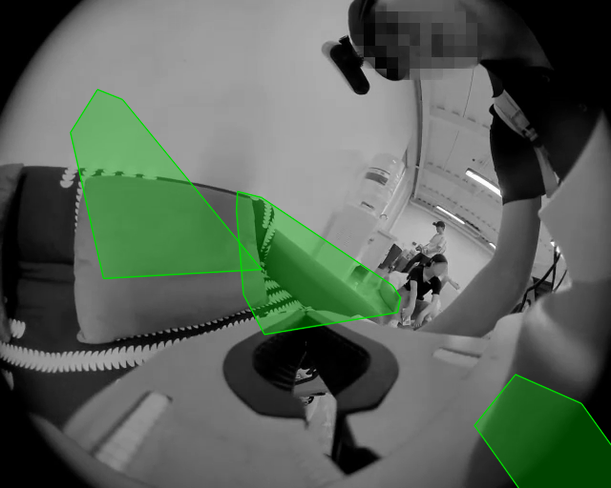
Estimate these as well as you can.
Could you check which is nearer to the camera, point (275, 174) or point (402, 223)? point (275, 174)
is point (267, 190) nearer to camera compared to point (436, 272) yes
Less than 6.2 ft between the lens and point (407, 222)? no
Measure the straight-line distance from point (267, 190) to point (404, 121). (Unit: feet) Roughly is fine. 7
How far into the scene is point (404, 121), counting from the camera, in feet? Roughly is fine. 4
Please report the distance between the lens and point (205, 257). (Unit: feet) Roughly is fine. 1
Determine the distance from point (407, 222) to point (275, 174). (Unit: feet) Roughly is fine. 17
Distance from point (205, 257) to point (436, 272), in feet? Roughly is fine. 7
